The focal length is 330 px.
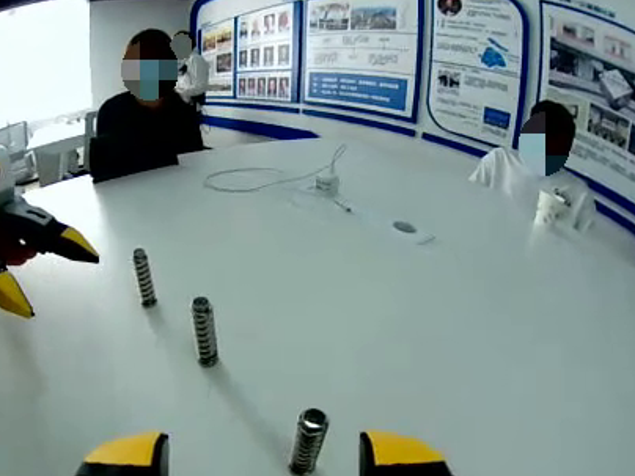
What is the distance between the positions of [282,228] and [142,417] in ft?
1.076

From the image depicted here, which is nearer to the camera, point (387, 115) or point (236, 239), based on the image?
point (236, 239)

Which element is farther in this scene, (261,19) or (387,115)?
(261,19)

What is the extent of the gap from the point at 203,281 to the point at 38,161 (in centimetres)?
253.4

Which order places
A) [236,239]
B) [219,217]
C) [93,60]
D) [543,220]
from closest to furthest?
[236,239]
[219,217]
[543,220]
[93,60]

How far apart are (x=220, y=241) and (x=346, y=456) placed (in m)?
0.313

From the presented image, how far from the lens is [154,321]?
26.5 cm

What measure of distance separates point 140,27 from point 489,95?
431.9 cm

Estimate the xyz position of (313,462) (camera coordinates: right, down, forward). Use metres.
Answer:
(0.002, 0.123, 0.153)

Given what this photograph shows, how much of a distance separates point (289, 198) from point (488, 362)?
0.424 m

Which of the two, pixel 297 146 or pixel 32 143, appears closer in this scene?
pixel 297 146

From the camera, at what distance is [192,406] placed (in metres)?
0.192

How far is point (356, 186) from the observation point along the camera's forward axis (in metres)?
0.697

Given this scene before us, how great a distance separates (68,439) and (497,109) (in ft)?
7.433

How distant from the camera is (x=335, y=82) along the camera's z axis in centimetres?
257.7

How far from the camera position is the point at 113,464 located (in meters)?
0.064

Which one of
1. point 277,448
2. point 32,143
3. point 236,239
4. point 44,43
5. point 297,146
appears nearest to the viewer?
point 277,448

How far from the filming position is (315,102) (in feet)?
9.240

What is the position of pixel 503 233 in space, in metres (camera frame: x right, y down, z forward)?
(0.364, -0.020, 0.574)

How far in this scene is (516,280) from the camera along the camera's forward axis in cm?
41.2

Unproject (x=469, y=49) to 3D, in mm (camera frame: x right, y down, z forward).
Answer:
(1003, -1214, 1708)

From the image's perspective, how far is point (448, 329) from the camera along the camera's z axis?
0.302 meters

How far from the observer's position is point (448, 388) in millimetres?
232
